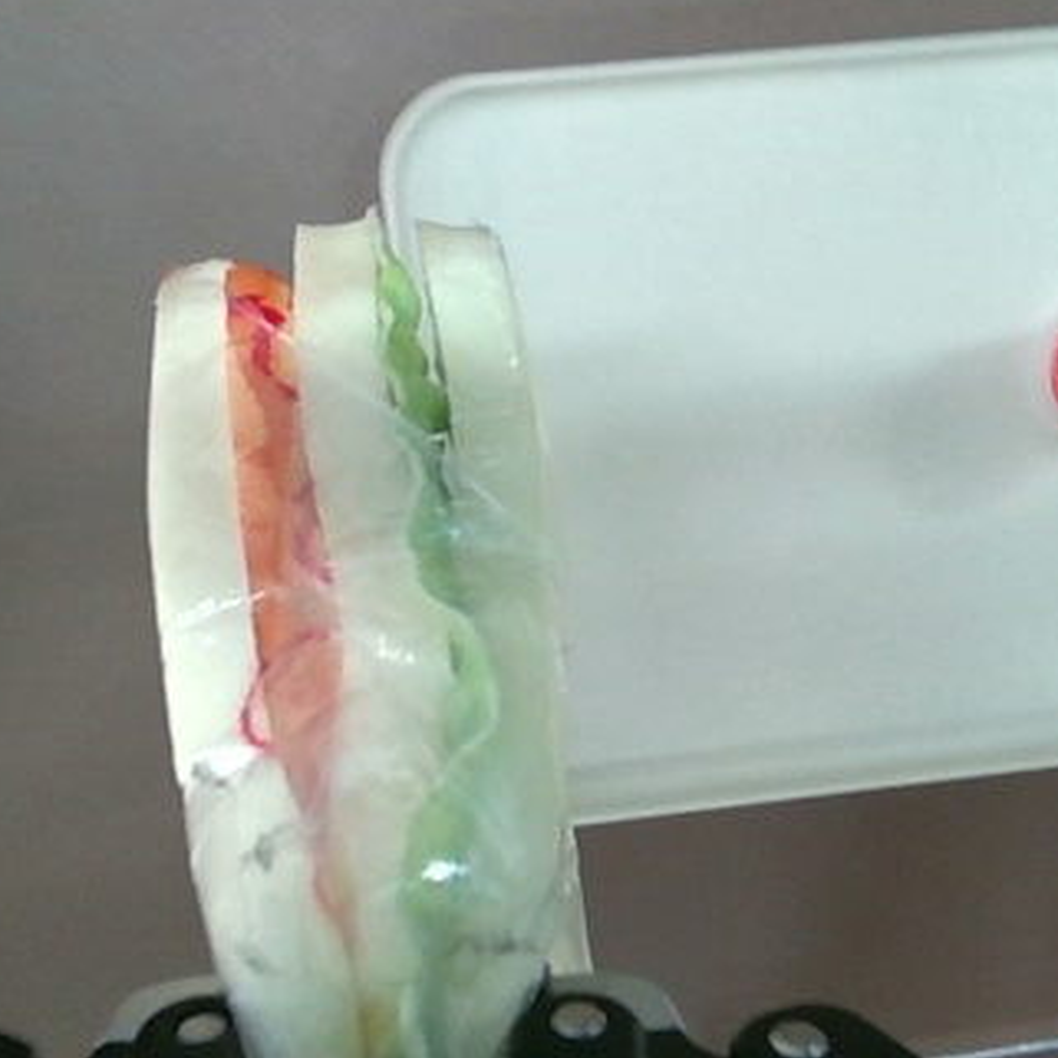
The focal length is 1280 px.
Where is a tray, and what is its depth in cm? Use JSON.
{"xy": [904, 433], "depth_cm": 45.0}
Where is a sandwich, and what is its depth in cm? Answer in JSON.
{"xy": [360, 730], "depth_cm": 13.7}
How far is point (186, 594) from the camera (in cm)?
14.8
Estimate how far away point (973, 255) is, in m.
0.44
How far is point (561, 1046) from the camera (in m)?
0.11
